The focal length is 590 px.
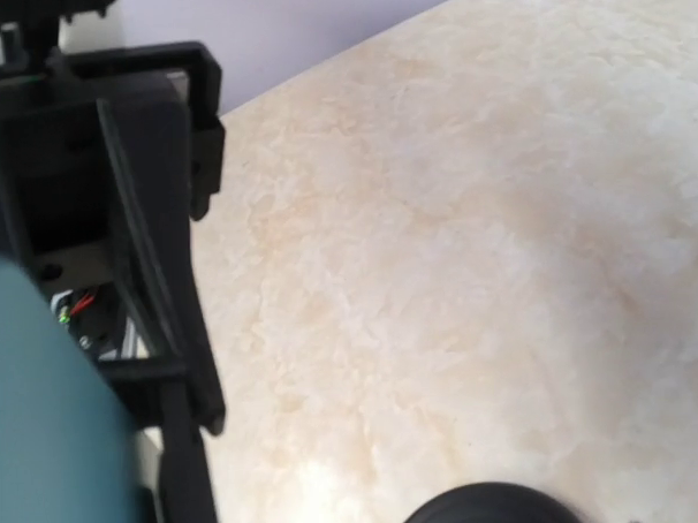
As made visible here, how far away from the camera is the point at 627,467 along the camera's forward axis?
269mm

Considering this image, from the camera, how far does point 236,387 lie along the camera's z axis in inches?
16.16

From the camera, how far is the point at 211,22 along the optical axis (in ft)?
2.016

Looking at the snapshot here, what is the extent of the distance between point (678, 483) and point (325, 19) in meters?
0.567

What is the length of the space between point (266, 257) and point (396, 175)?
0.407 ft

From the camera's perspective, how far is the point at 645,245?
334 millimetres

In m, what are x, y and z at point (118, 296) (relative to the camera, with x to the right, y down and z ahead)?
(-0.211, 0.032, 0.515)

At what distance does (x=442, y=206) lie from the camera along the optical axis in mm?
425

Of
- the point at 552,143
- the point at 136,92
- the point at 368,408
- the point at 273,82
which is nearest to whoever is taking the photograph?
the point at 136,92

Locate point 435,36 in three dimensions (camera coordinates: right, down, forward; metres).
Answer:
(0.086, -0.223, 0.558)

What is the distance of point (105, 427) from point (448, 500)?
0.786 feet

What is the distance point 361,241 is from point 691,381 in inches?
9.75

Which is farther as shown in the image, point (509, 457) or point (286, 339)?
point (286, 339)

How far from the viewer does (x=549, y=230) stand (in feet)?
1.218

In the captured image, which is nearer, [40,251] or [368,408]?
[40,251]

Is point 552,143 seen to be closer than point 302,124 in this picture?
Yes

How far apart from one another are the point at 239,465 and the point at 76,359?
0.311 m

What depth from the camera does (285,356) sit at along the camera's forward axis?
408 millimetres

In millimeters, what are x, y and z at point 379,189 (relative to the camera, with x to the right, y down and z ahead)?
(24, -57, 464)

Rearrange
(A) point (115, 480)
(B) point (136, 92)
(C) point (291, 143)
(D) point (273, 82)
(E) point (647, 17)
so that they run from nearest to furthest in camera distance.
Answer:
(A) point (115, 480)
(B) point (136, 92)
(E) point (647, 17)
(C) point (291, 143)
(D) point (273, 82)

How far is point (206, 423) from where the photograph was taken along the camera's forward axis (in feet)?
0.385

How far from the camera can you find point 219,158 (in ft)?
0.594

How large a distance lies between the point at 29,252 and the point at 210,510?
66 millimetres
